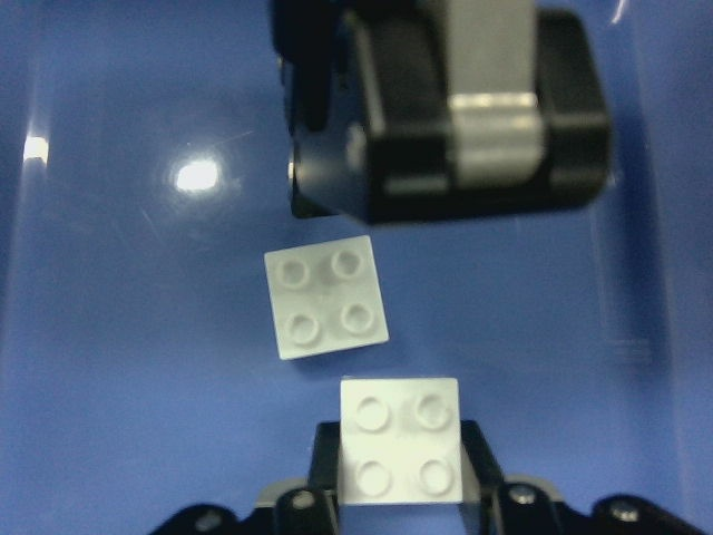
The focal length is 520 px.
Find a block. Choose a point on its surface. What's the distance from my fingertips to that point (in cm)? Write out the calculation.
Where the fingertips would meet: pixel (396, 454), depth ≈ 16.0 cm
Block: pixel (325, 294), depth ≈ 15.0 cm
Ahead = object depth - fingertip depth = 15.0 - 16.0 = -1.0 cm
Right of the fingertips ≈ -2.1 cm
Down from the fingertips ≈ -5.0 cm
Straight-line distance = sqrt(ahead^2 + right^2 + down^2) = sqrt((-1.0)^2 + (-2.1)^2 + (-5.0)^2) = 5.5 cm
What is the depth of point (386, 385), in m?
0.140
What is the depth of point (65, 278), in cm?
17.2
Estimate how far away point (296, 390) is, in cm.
16.6
